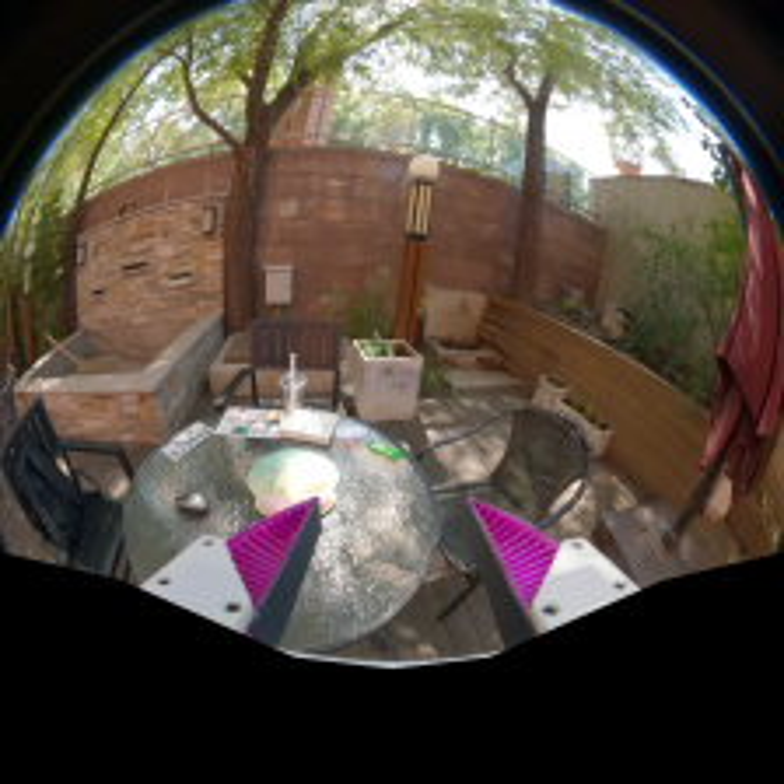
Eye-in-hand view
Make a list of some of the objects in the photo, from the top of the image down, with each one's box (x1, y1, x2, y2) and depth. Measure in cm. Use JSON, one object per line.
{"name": "lamp post", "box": [392, 154, 438, 343], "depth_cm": 200.1}
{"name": "brown wooden chair", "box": [214, 318, 343, 410], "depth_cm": 148.8}
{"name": "white square planter", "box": [350, 340, 424, 420], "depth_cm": 218.0}
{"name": "clear plastic cup", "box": [280, 371, 308, 413], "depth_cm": 90.9}
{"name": "white square planter", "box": [532, 374, 570, 410], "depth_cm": 257.7}
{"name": "white square planter", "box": [553, 399, 612, 455], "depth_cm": 206.6}
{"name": "black wicker chair", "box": [416, 406, 592, 620], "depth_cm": 106.6}
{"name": "green object", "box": [368, 438, 402, 458], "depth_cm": 84.4}
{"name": "computer mouse", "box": [175, 494, 210, 518], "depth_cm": 52.8}

